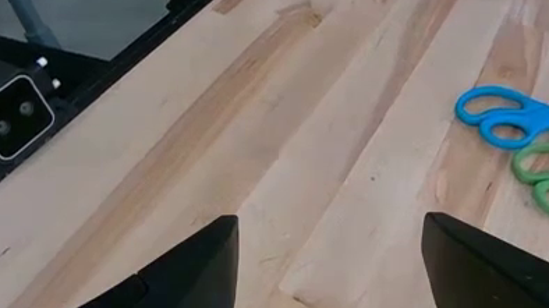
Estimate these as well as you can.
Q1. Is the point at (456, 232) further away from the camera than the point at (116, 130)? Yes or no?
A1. no

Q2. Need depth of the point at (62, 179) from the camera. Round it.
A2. From where the picture was taken, the point at (62, 179) is about 12 in away.

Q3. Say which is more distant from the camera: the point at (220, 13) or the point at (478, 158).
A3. Looking at the point at (220, 13) and the point at (478, 158), the one further back is the point at (220, 13).

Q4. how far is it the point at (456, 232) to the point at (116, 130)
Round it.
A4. The Euclidean distance from the point at (456, 232) to the point at (116, 130) measures 11 in.

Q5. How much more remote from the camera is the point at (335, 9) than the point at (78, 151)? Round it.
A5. With the point at (78, 151) set to zero depth, the point at (335, 9) sits at 4 in.

